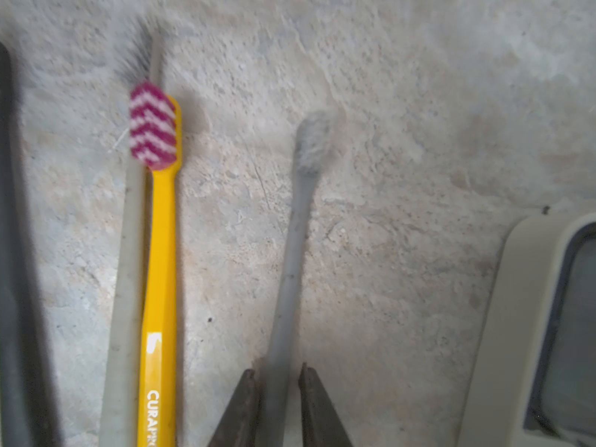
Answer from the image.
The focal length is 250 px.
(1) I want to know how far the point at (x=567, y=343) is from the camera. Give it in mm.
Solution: Approximately 94 millimetres.
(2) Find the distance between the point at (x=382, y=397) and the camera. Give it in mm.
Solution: Approximately 102 millimetres.
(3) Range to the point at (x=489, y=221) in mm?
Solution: Approximately 111 millimetres.
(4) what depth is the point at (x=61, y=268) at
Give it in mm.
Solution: Approximately 87 millimetres.
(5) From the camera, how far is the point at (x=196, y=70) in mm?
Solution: Approximately 98 millimetres.
